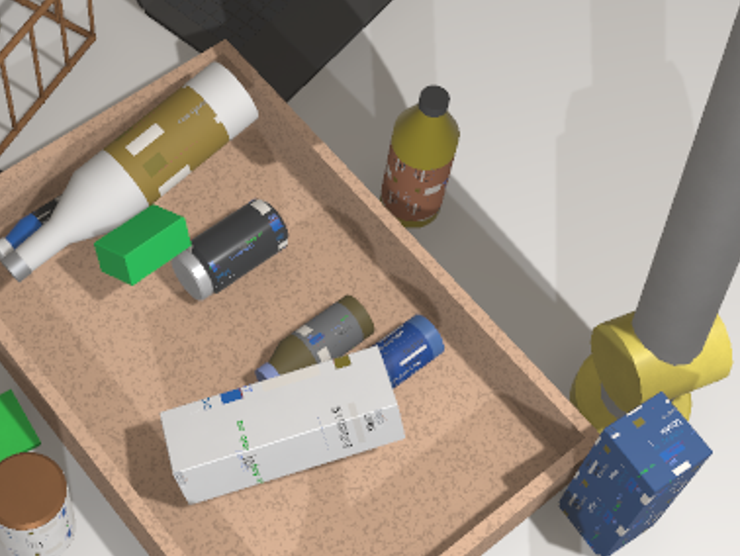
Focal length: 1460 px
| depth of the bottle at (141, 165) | 1.47 meters |
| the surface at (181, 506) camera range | 1.42 meters |
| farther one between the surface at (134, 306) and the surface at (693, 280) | the surface at (134, 306) |
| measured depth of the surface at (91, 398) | 1.46 meters |
